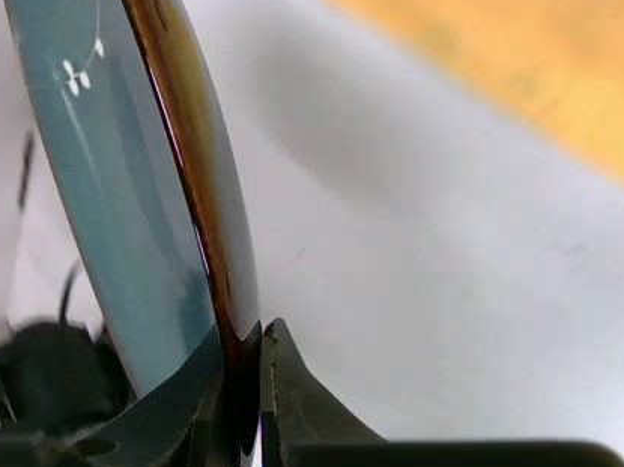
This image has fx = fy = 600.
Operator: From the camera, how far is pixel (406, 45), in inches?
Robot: Pixel (406, 45) sits about 12.4 in away.
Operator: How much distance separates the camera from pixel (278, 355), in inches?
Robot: That's 4.5 in.
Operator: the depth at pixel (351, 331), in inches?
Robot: It's about 14.3 in away.
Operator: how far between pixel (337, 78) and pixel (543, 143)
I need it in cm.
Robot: They're about 12.6 cm apart.
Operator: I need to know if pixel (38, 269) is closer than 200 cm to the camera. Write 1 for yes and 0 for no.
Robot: 1
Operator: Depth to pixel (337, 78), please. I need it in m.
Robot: It's roughly 0.348 m from the lens.
